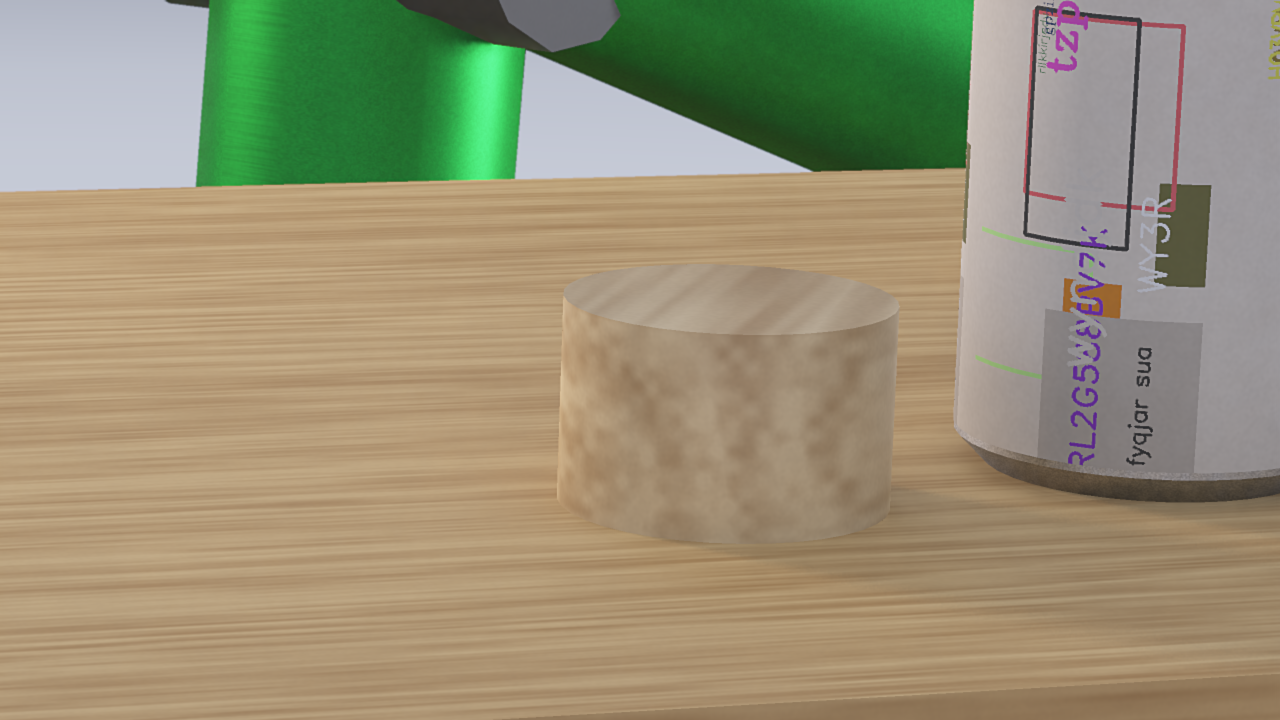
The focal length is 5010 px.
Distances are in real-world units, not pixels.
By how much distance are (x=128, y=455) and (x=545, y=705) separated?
0.123 meters

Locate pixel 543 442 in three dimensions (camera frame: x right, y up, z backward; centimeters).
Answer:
(-1.3, -1.1, -67.9)

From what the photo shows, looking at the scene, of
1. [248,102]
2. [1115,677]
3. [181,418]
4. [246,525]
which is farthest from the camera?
[248,102]

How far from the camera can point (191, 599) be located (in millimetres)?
595

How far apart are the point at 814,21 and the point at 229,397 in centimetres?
32.3

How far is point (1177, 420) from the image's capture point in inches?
25.65

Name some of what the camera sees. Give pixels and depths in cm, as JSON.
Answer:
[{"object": "cylinder", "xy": [727, 403], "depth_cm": 62.5}]

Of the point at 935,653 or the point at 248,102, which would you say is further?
the point at 248,102

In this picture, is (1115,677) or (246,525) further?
(246,525)

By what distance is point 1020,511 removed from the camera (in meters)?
0.651

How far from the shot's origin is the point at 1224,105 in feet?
2.109

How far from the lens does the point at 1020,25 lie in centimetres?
65.1

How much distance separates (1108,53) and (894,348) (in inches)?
1.85

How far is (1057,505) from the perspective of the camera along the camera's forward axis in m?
0.655

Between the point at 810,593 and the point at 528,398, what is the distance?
10.5 cm

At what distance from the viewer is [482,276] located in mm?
784

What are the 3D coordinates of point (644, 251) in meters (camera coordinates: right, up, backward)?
(0.001, 0.018, -0.808)

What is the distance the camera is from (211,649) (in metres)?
0.575
